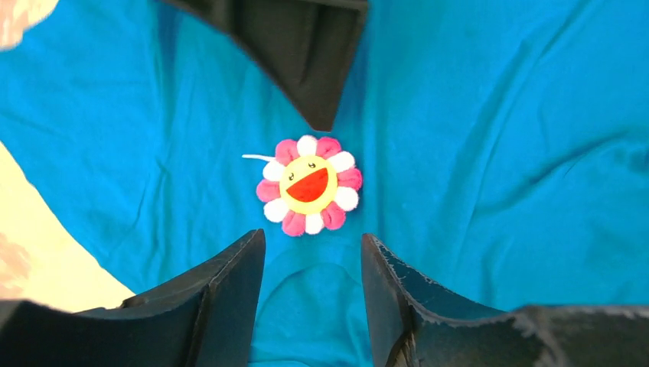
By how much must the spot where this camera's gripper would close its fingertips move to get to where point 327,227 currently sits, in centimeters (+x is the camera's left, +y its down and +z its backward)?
(-0.6, 0.4, -7.2)

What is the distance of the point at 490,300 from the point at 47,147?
35.6cm

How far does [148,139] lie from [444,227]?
22.9cm

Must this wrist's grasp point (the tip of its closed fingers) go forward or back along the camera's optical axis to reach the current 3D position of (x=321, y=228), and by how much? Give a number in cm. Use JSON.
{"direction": "forward", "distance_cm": 7.2}

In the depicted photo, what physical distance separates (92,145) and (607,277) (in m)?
0.386

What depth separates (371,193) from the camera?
0.777 ft

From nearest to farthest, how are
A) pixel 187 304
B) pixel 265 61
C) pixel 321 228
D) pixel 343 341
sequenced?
pixel 187 304, pixel 265 61, pixel 321 228, pixel 343 341

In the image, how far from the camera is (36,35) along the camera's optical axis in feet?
0.844

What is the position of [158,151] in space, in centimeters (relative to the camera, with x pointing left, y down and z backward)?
(13.0, -2.5, -25.0)

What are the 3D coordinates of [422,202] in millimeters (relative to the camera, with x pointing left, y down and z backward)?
(-66, 12, -234)

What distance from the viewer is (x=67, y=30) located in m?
0.255

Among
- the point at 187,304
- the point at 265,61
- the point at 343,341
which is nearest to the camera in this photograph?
the point at 187,304

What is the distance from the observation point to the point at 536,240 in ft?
0.742

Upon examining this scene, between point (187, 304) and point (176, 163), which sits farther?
point (176, 163)

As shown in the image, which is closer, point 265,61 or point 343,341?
point 265,61

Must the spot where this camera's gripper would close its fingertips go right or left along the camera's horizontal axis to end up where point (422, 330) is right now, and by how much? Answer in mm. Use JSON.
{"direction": "right", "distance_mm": 24}

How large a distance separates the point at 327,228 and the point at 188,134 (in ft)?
0.417

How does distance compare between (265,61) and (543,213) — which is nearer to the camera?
(265,61)

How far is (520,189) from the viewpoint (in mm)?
227

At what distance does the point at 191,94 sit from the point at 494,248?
0.246m

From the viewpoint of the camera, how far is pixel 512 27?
225 millimetres

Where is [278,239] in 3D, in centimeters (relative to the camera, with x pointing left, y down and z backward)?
(3.7, 4.0, -24.3)

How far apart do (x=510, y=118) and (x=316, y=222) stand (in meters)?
0.152

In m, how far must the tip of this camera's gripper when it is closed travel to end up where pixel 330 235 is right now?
0.093

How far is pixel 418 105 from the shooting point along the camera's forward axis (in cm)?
23.2

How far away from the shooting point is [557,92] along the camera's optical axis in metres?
0.224

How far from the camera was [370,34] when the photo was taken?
0.764 feet
